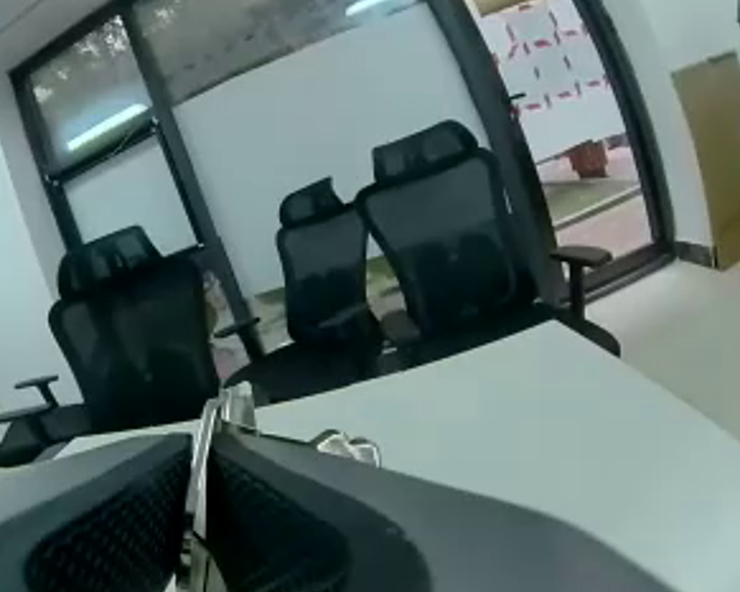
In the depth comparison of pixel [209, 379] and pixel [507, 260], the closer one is pixel [209, 379].
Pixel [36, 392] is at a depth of six feet.
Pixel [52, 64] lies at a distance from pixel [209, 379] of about eight feet.
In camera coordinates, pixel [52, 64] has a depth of five feet.
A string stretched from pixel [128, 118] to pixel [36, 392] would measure six feet.
